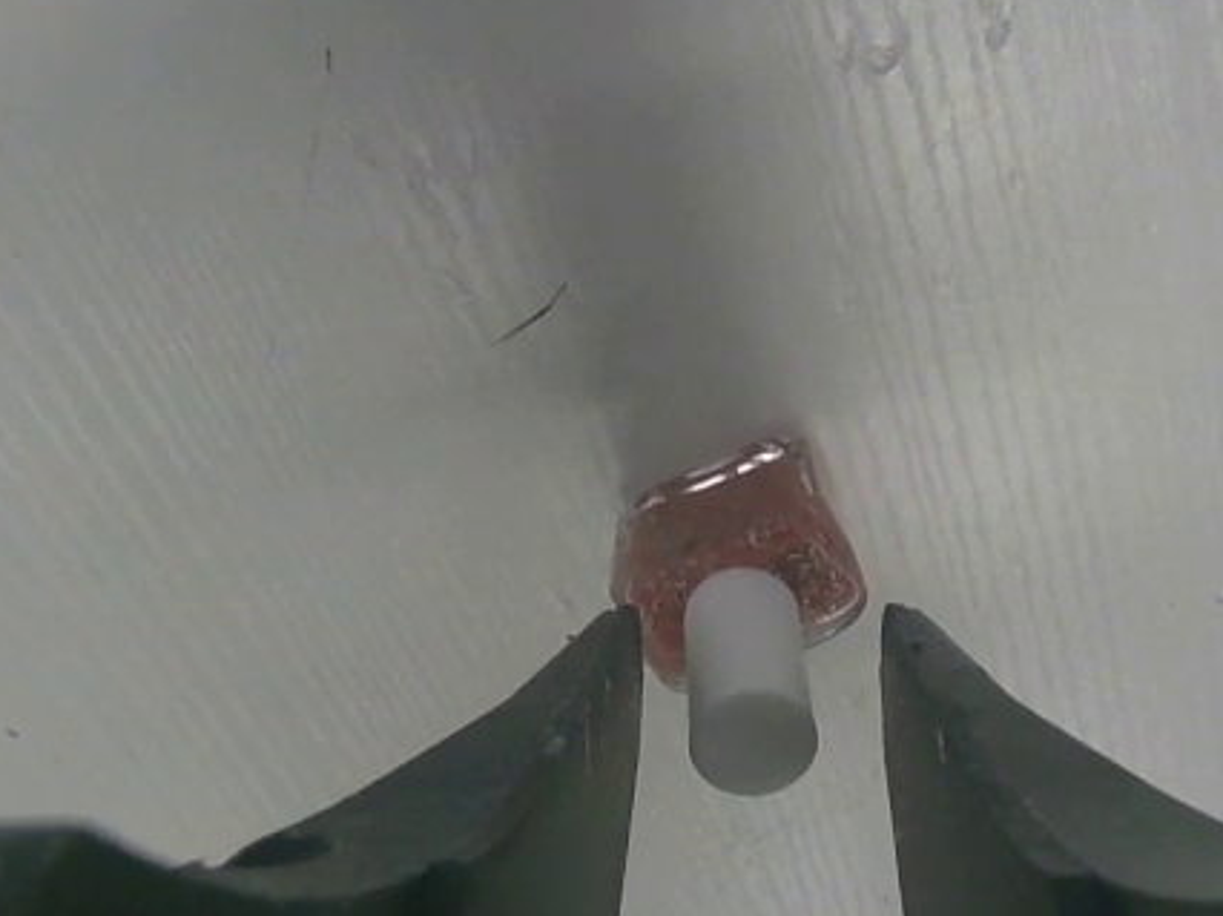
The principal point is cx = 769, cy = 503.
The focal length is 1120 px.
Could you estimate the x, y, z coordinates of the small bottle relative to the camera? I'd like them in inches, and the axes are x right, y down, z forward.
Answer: (-0.2, 0.2, 6.6)
